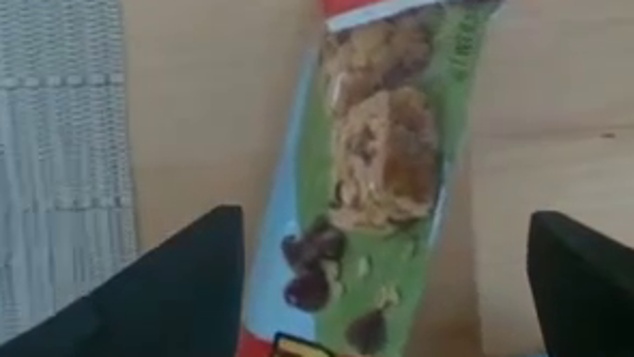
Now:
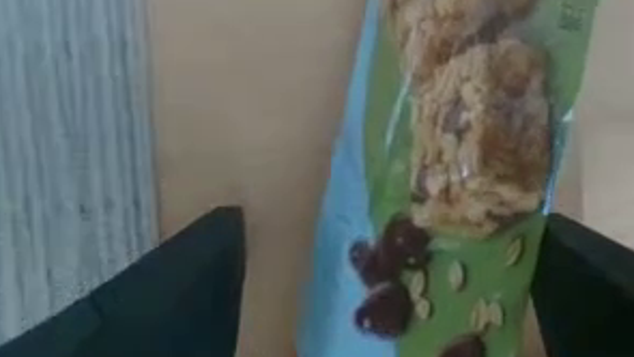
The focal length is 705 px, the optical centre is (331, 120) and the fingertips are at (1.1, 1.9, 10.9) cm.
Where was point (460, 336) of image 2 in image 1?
[366, 312]
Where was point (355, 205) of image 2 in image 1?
[288, 207]
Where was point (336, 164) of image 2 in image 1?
[278, 174]
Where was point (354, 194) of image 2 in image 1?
[288, 199]
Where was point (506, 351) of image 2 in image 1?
[402, 325]
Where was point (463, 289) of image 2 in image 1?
[368, 275]
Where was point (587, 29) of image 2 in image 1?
[470, 79]
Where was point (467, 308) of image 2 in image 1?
[371, 290]
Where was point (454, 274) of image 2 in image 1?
[361, 264]
